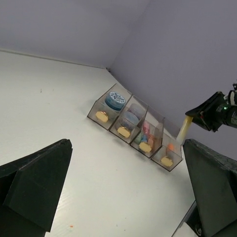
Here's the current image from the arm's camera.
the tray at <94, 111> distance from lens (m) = 0.58
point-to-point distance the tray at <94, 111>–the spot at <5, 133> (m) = 0.24
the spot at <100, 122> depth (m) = 0.59
